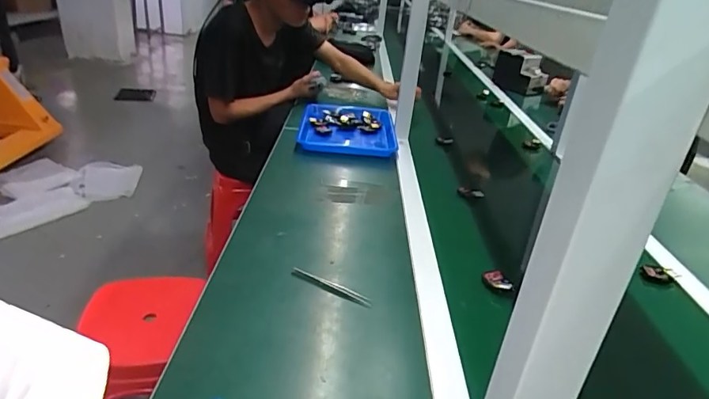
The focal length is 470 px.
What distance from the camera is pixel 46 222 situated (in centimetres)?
195.1

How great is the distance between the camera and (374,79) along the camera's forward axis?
142.5 cm

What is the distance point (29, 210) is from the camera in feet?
6.44

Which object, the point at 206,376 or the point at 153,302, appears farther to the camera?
the point at 153,302

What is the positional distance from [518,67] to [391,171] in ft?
3.32

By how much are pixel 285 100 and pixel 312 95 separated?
0.335 feet

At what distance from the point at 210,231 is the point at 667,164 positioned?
1.66 metres

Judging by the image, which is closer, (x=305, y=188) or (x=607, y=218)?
(x=607, y=218)

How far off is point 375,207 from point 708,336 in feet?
1.80

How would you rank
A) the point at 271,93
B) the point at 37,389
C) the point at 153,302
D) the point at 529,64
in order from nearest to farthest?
the point at 37,389, the point at 153,302, the point at 271,93, the point at 529,64

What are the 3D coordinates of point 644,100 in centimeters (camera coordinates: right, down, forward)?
(13.2, -4.5, 21.2)

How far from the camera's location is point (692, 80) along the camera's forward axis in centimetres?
20.8

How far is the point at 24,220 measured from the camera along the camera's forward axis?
1.93 metres

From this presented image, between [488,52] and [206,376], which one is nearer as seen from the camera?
[206,376]

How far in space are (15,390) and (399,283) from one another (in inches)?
20.13

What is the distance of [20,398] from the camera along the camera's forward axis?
25.3 cm

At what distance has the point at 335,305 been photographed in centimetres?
63.3

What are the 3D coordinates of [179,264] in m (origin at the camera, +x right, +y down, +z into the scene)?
(-0.798, 0.293, 2.125)

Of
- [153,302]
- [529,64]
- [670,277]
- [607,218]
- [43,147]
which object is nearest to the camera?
[607,218]

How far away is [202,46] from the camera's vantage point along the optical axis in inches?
54.85

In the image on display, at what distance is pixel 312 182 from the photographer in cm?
95.1

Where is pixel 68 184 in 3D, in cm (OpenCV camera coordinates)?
(-129.3, -7.0, 211.1)

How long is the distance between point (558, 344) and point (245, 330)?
1.308 ft
